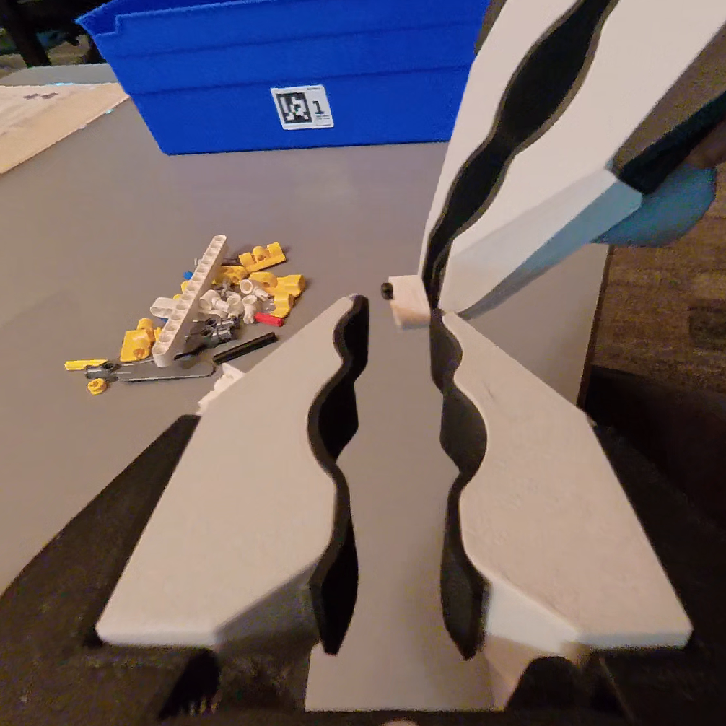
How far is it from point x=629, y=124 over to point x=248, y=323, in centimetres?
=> 22.6 centimetres
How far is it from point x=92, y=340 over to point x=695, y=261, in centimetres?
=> 139.1 centimetres
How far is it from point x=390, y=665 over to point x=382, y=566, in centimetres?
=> 3.1 centimetres
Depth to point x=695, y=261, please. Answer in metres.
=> 1.323 metres
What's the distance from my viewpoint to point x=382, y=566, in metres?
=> 0.193 metres
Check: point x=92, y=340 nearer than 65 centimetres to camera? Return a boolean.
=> True
